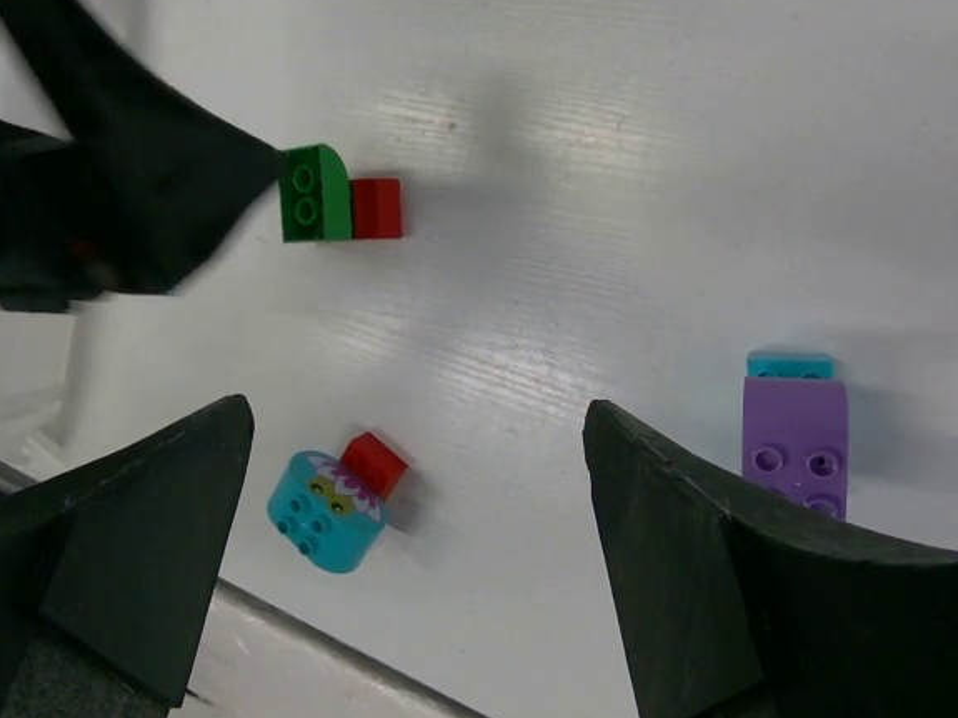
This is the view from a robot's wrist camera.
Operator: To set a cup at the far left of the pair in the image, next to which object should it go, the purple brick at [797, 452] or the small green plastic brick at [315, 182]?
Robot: The small green plastic brick.
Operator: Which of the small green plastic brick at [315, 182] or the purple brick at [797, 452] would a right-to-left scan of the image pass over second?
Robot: The small green plastic brick.
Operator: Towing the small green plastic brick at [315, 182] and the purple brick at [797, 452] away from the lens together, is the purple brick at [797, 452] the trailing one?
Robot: Yes.
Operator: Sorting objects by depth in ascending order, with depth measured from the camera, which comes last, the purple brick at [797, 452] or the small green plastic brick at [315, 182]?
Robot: The small green plastic brick.
